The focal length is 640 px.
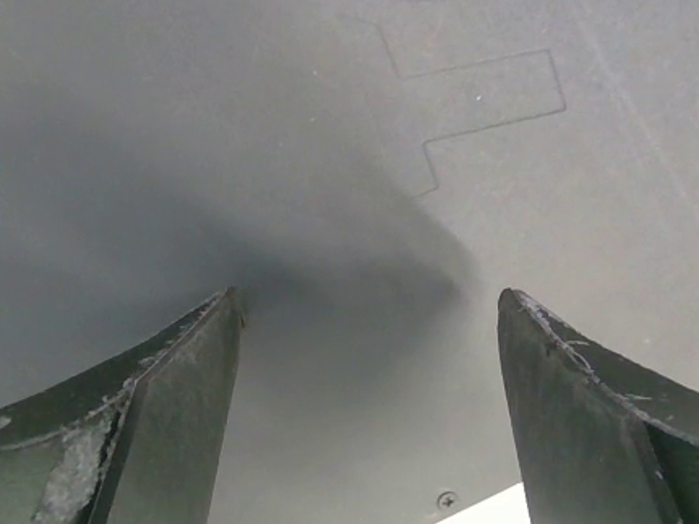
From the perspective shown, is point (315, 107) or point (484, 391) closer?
point (315, 107)

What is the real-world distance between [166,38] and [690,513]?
11.9cm

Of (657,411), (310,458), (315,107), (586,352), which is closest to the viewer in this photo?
(657,411)

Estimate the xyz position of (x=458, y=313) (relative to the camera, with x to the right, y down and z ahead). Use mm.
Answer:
(27, 13, 156)

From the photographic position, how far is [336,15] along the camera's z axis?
0.430 feet

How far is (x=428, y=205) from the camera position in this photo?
146 millimetres

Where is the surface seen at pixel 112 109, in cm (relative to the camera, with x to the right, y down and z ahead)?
(-4.8, -3.1, 12.9)

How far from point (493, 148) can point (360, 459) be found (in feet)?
0.28

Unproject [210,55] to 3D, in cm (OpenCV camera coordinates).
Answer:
(-2.9, -4.2, 12.9)

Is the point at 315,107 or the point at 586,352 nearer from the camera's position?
the point at 586,352

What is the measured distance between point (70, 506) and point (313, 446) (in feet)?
0.31

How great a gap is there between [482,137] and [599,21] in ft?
0.12

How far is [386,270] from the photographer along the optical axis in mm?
148

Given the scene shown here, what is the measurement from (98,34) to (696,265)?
0.15m

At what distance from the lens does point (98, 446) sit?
7.7 cm

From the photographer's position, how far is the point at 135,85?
0.13 metres

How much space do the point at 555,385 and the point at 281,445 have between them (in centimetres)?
7.7

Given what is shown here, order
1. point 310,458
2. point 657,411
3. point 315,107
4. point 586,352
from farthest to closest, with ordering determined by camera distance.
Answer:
point 310,458
point 315,107
point 586,352
point 657,411

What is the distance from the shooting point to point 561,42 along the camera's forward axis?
5.52 inches

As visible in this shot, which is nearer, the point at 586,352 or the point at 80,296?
the point at 586,352

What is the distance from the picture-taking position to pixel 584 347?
0.351ft

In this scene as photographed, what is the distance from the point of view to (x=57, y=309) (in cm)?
13.9

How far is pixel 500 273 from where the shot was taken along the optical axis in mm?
154
